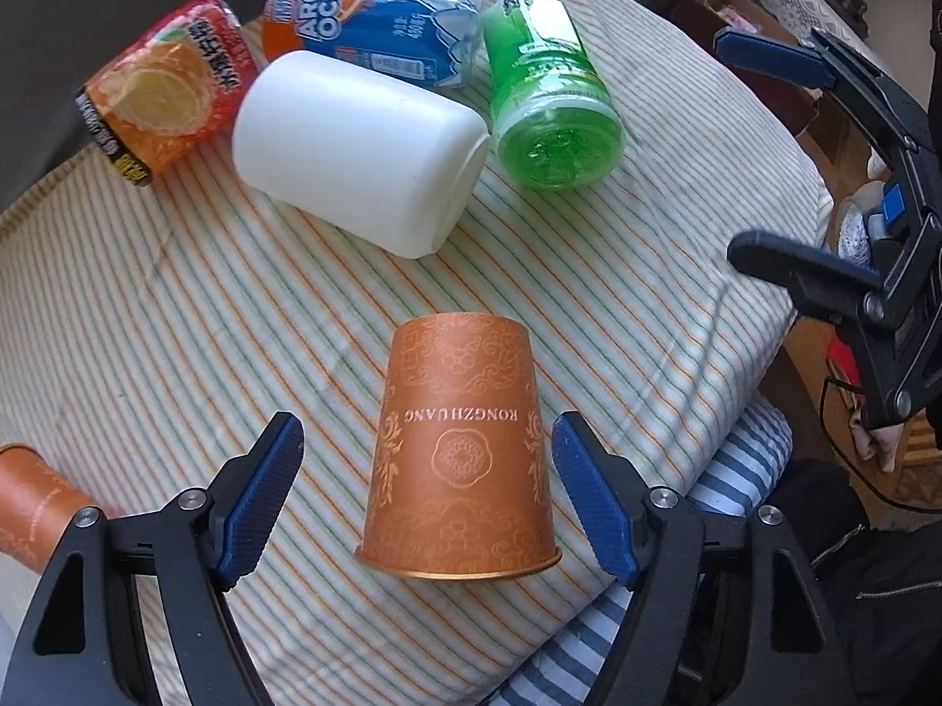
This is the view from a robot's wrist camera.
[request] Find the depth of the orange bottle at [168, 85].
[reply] 150 millimetres.
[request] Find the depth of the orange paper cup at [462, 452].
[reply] 112 millimetres.
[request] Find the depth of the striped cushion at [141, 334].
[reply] 183 millimetres.
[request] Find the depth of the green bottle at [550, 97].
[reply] 153 millimetres.
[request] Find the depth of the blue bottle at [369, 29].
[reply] 180 millimetres.
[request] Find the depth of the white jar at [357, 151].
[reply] 140 millimetres.
